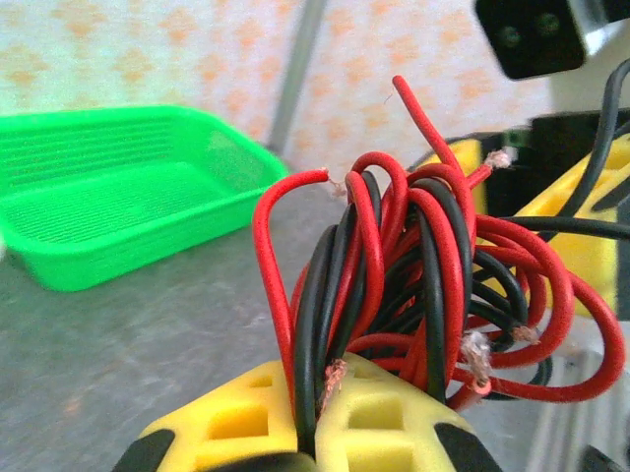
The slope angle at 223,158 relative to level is 79 degrees.
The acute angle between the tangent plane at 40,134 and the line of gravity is 11 degrees.
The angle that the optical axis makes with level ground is 34 degrees.
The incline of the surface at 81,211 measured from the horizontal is 0 degrees.
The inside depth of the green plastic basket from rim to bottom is 9.3 centimetres.
